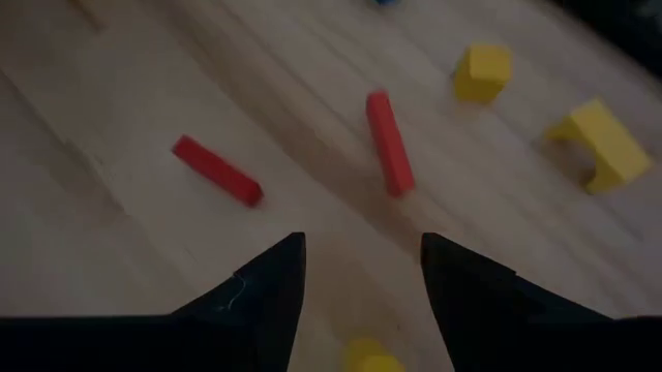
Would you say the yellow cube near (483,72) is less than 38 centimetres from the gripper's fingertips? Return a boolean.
true
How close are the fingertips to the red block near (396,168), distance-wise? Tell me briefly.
I estimate 12.1 centimetres.
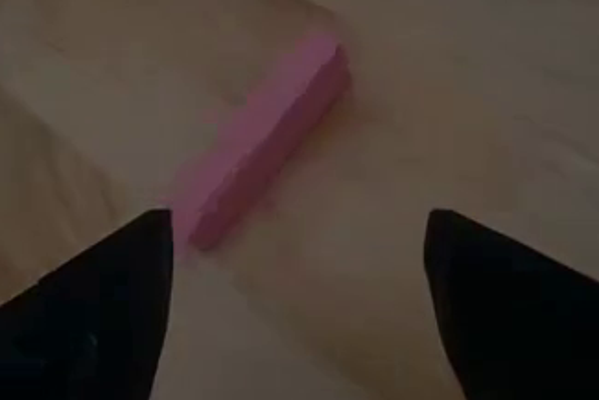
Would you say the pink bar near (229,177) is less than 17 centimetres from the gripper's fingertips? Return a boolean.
true
